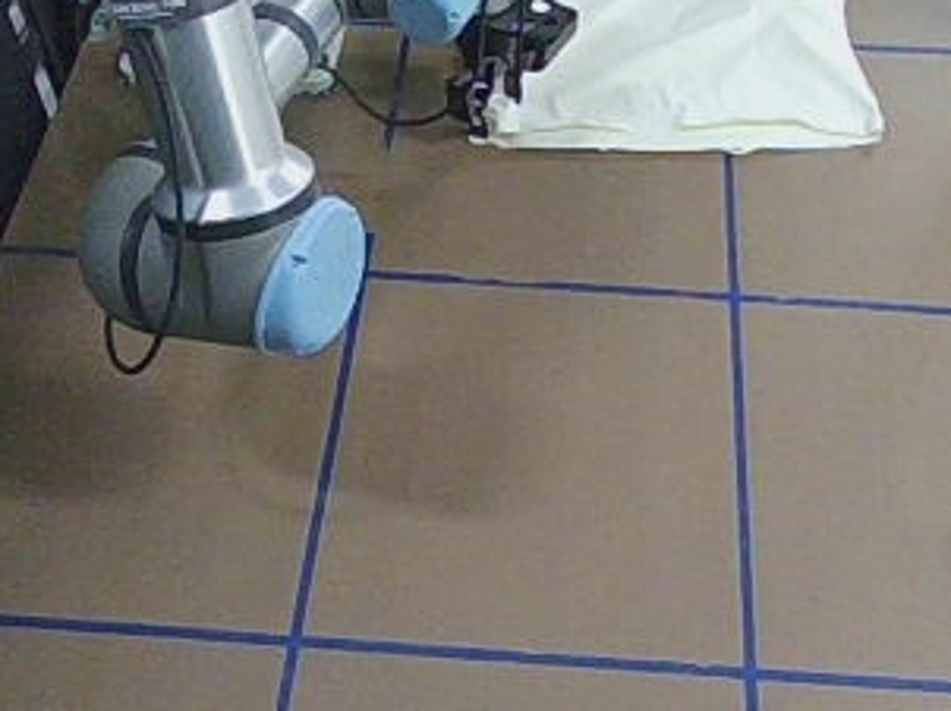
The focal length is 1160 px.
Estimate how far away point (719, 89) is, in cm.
140.4
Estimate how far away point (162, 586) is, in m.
1.05
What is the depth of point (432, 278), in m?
1.25
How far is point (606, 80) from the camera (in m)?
1.41
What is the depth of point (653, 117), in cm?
137.3
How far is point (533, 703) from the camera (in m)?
0.99
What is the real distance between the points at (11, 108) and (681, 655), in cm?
98.5
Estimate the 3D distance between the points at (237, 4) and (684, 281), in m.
0.65
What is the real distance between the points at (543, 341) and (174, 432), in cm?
37.8
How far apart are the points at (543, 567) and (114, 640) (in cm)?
38.3
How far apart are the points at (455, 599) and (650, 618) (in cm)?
17.5
